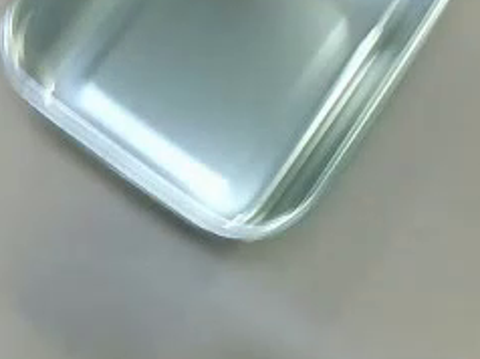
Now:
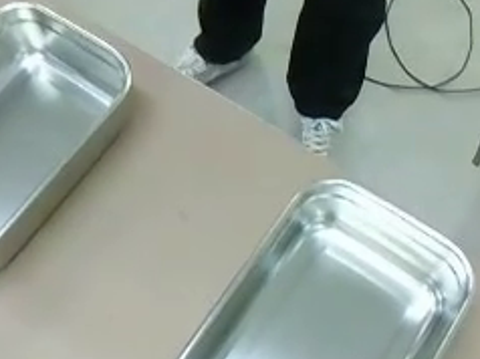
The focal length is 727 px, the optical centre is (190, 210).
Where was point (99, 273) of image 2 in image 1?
[417, 228]
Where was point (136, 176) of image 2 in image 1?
[448, 70]
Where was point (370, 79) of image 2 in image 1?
out of view
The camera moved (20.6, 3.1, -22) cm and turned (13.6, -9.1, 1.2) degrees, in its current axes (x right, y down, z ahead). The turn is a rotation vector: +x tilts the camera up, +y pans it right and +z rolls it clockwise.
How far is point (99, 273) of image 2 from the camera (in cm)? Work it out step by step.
In image 1: (417, 228)
Lens distortion: too large to triangulate
Estimated depth ≈ 49.2 cm
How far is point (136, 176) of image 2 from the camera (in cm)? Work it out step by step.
In image 1: (448, 70)
Lens distortion: too large to triangulate
Estimated depth ≈ 51.9 cm
